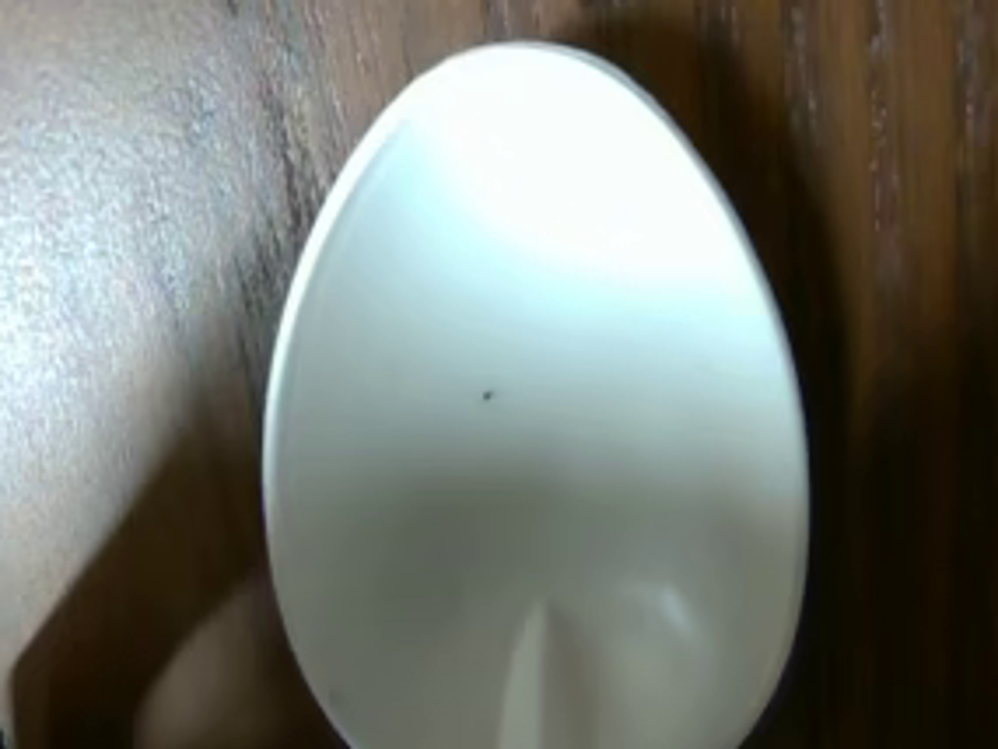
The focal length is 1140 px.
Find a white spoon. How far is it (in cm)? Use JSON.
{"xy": [537, 449], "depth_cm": 7.9}
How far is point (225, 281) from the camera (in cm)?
8.4
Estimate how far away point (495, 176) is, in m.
0.070
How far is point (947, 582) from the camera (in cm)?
9.0
